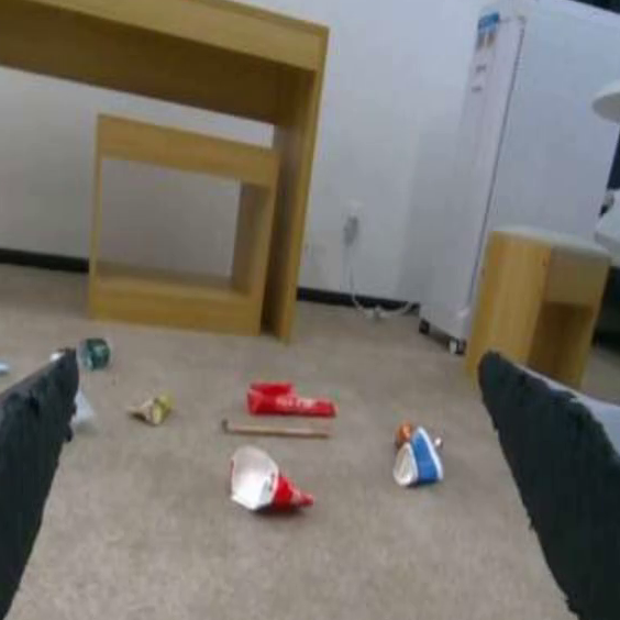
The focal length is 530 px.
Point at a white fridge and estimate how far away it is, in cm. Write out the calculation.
Location: (532, 156)
Opposite edges: (453, 159), (603, 198)
Apparent span = sqrt((603 - 453)^2 + (198 - 159)^2) = 155 px
Physical span ≈ 60.8 cm
Depth = focal length * physical span / apparent span = 530 * 60.8 / 155 = 207.9 cm
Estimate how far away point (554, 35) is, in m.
1.91
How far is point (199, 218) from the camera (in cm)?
233.3
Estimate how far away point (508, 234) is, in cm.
177.0
